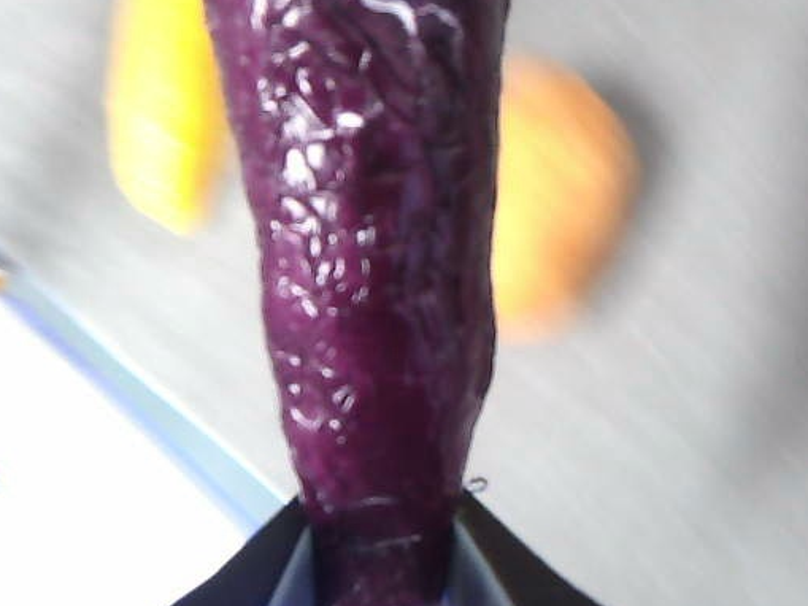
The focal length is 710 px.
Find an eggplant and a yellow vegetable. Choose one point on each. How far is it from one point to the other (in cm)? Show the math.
Eggplant: at (364, 92), depth ≈ 7.8 cm
Yellow vegetable: at (569, 168), depth ≈ 23.4 cm
Difference in the image plane ≈ 7.1 cm
Depth difference = 23.4 - 7.8 = 15.6 cm
Distance = √(difference in the image plane² + depth difference²) = √(7.1² + 15.6²) = 17.1 cm
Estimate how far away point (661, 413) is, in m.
0.265
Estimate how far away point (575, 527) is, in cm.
27.8
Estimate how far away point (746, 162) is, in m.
0.255
